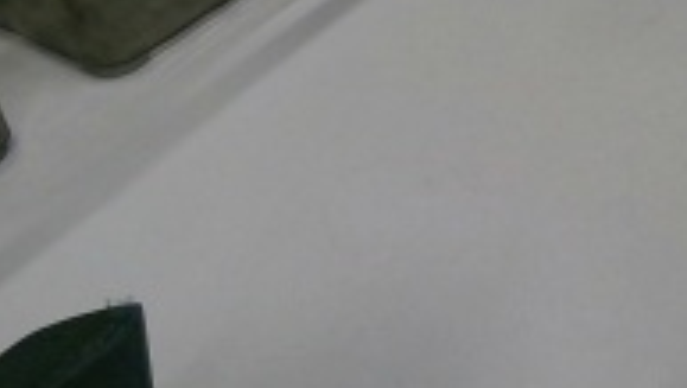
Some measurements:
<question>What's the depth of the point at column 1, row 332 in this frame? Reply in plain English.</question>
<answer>The depth at the point at column 1, row 332 is 17.1cm.</answer>
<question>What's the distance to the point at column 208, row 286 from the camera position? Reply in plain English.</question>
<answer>Along the camera's viewing axis, the point at column 208, row 286 is 17.8cm out.</answer>
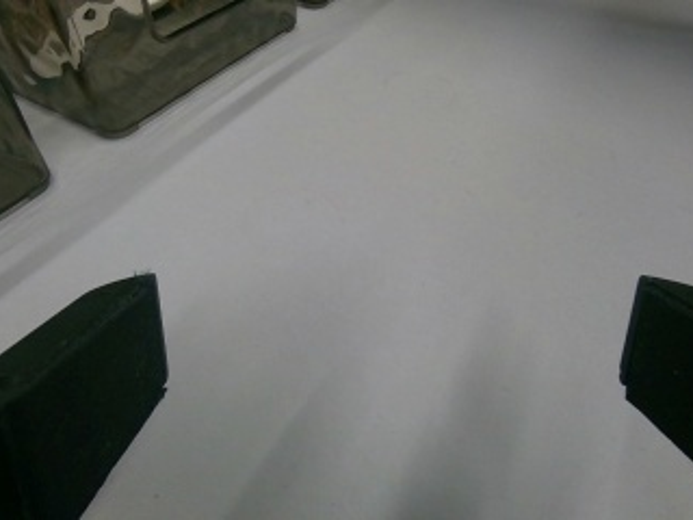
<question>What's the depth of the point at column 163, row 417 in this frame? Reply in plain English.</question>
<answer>The depth at the point at column 163, row 417 is 13.6cm.</answer>
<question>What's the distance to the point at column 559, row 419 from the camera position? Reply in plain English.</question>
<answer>Along the camera's viewing axis, the point at column 559, row 419 is 14.6cm out.</answer>
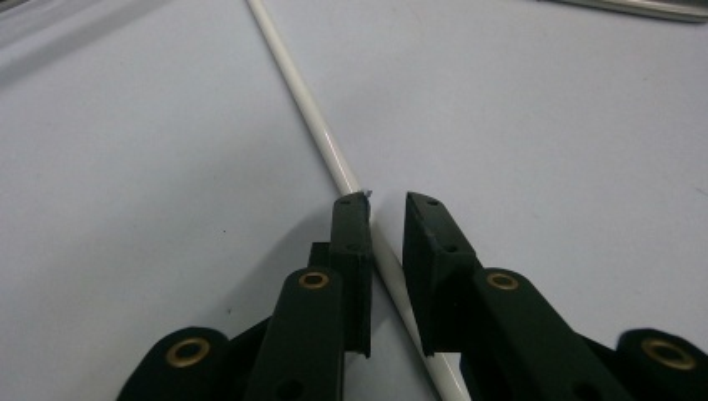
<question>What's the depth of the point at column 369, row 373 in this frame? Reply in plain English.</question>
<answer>The depth at the point at column 369, row 373 is 9.7cm.</answer>
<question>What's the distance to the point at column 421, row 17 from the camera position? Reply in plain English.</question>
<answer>Along the camera's viewing axis, the point at column 421, row 17 is 15.6cm out.</answer>
